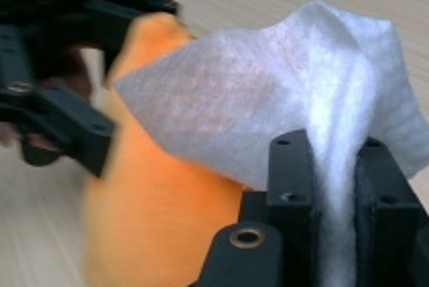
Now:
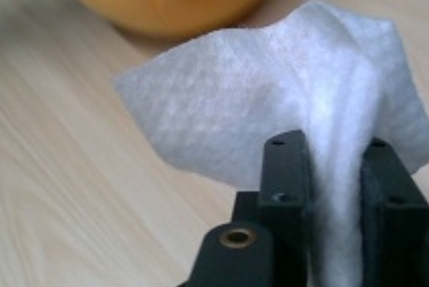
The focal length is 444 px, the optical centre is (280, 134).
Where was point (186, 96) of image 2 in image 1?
moved
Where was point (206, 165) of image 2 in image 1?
moved
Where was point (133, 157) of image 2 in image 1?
out of view
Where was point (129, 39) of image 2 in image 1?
hidden
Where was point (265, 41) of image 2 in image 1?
moved
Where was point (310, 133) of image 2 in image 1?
moved
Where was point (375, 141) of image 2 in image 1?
on the gripper
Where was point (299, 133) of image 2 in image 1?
moved
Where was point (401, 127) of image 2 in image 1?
moved
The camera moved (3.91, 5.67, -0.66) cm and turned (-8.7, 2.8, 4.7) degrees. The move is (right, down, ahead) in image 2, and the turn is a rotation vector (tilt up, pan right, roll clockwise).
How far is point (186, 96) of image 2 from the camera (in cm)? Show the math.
Match in image 1: it moved, so can't triangulate
Depth by eye: about 11.2 cm
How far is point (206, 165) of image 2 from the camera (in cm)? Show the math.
Match in image 1: it moved, so can't triangulate
Depth by eye: about 12.0 cm
